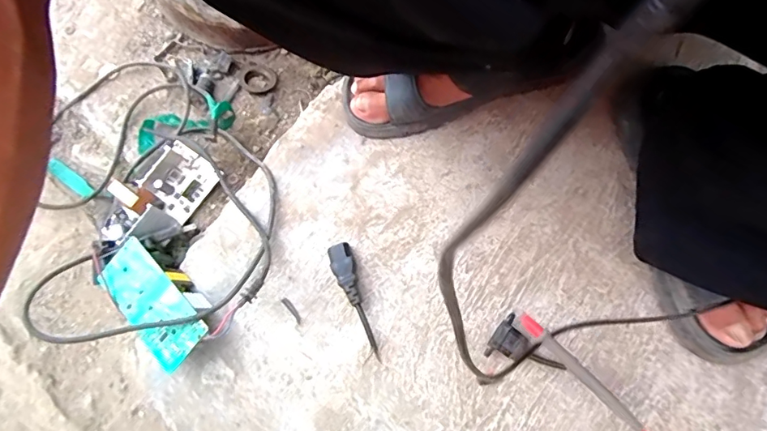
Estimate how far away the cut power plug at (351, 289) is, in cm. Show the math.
Endpoints: (344, 242), (379, 361)
Physical size ≈ 12.4 cm
Size in the image = √((379 − 344)² + (361 − 242)²) = 124 px
Focal length ≈ 490 px
Distance = focal length × physical size / size in the image = 490 × 12.4 / 124 = 49.0 cm
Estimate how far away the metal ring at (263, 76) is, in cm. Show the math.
Endpoints: (239, 79), (278, 79)
Physical size ≈ 5.4 cm
Size in the image = 278 − 239 = 39 px
Distance = focal length × physical size / size in the image = 490 × 5.4 / 39 = 67.8 cm
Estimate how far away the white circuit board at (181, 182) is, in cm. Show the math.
Endpoints: (157, 150), (210, 192)
Physical size ≈ 8.4 cm
Size in the image = √((210 − 157)² + (192 − 150)²) = 68 px
Distance = focal length × physical size / size in the image = 490 × 8.4 / 68 = 60.5 cm
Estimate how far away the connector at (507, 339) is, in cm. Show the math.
Endpoints: (515, 315), (483, 354)
Physical size ≈ 4.9 cm
Size in the image = √((515 − 483)² + (354 − 315)²) = 50 px
Distance = focal length × physical size / size in the image = 490 × 4.9 / 50 = 48.0 cm
